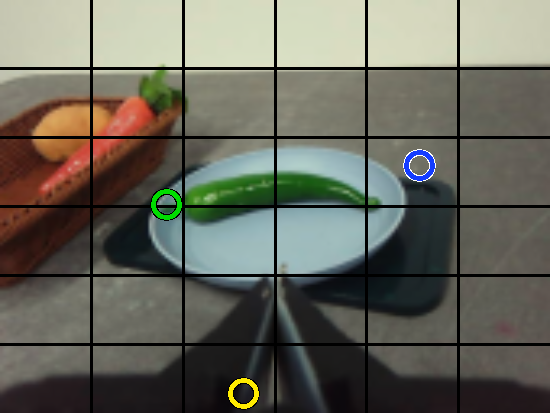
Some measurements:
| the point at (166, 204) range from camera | 0.38 metres. |
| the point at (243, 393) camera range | 0.08 metres. |
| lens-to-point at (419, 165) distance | 0.43 metres. |
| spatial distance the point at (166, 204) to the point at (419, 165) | 0.24 metres. |
